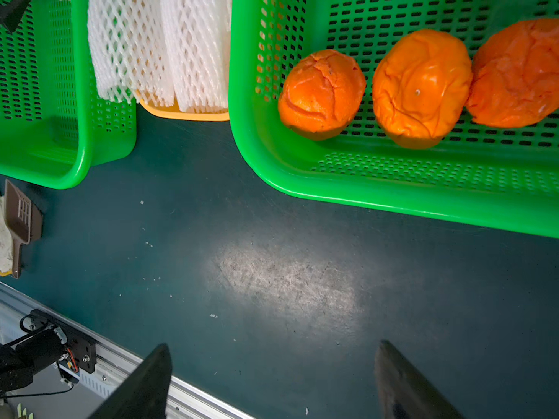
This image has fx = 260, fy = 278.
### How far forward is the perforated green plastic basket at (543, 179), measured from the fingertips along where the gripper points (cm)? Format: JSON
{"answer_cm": 11.1}

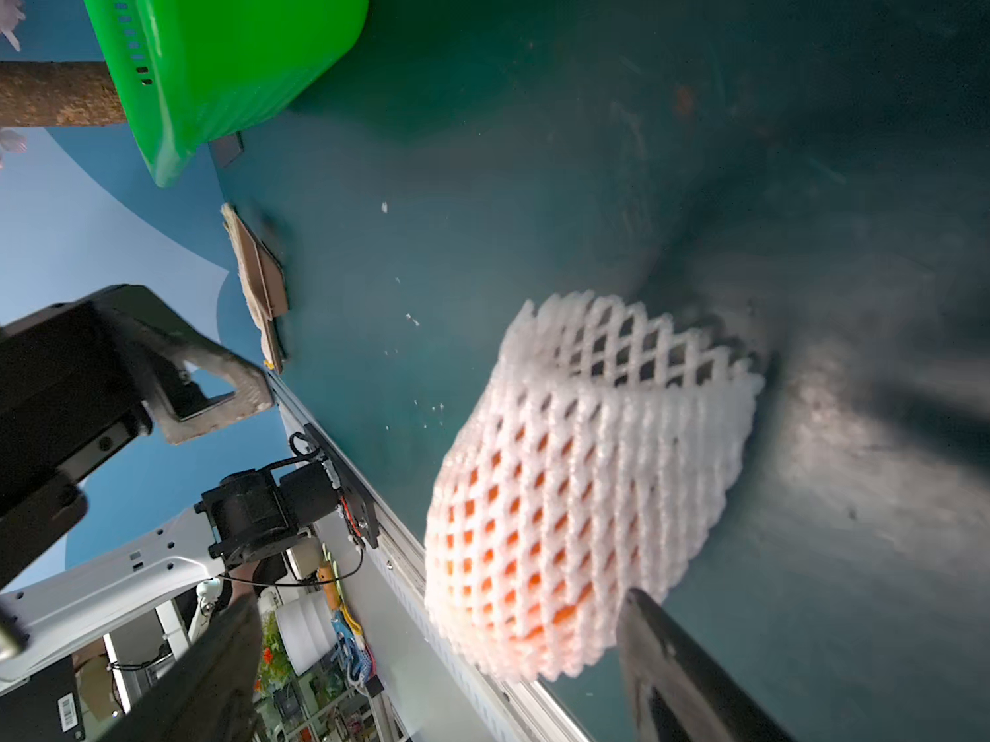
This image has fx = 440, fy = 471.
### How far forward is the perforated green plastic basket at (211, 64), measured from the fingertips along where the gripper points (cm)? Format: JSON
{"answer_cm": 12.1}

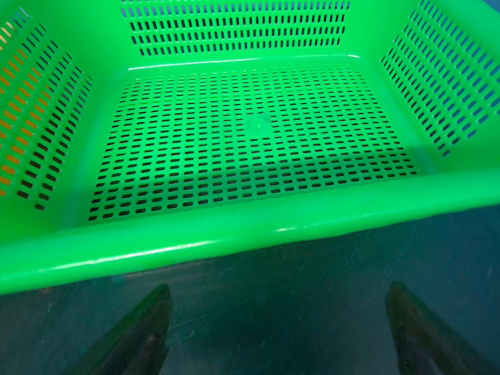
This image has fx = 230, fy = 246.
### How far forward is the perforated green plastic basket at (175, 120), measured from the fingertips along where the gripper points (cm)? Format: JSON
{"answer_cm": 16.7}

